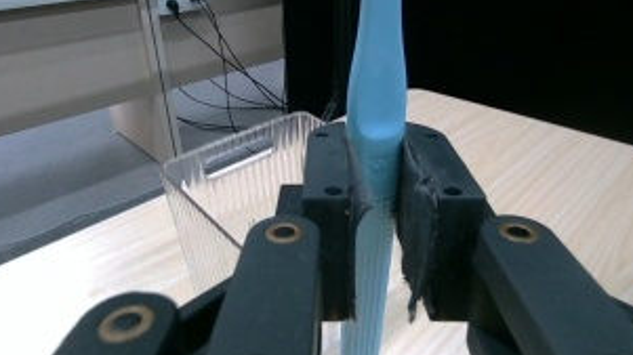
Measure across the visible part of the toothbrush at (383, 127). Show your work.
Physical size ~ 1.1 cm
Opposite edges: (347, 127), (403, 128)
Apparent size = sqrt((403 - 347)**2 + (128 - 127)**2) = 56 px
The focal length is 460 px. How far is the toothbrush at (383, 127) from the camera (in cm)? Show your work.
Depth = focal length * physical size / apparent size = 460 * 1.1 / 56 = 9.0 cm
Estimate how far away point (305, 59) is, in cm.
145.5
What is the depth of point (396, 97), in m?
0.089
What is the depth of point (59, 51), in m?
1.212
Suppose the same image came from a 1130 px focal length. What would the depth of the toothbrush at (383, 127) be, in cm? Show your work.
Depth = focal length * physical size / apparent size = 1130 * 1.1 / 56 = 22.2 cm
